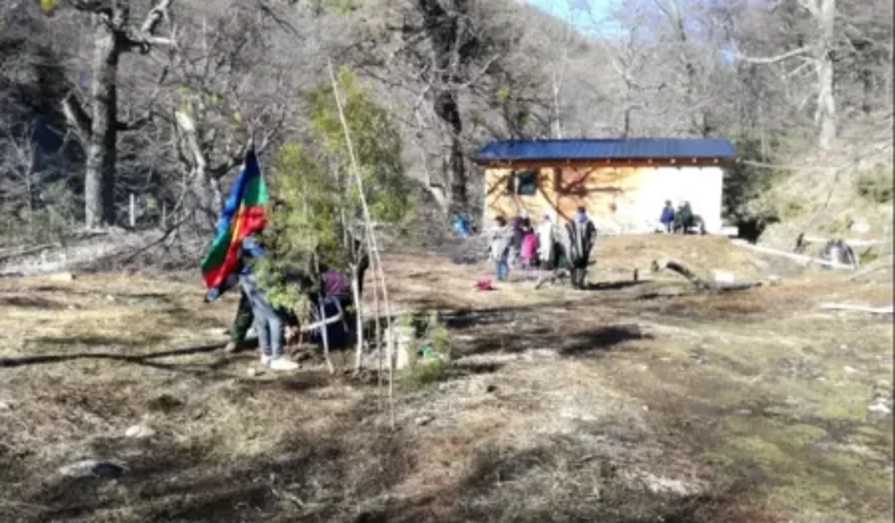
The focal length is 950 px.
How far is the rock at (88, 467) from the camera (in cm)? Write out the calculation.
Endpoints: (57, 470), (127, 468)
True size ≈ 40.9 cm
Apparent size = √((127 - 57)² + (470 - 468)²) = 70 px
Depth = focal length × true size / apparent size = 950 × 40.9 / 70 = 555.1 cm
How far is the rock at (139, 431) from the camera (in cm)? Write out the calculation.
Endpoints: (124, 431), (155, 431)
True size ≈ 20.9 cm
Apparent size = 155 - 124 = 31 px
Depth = focal length × true size / apparent size = 950 × 20.9 / 31 = 640.5 cm
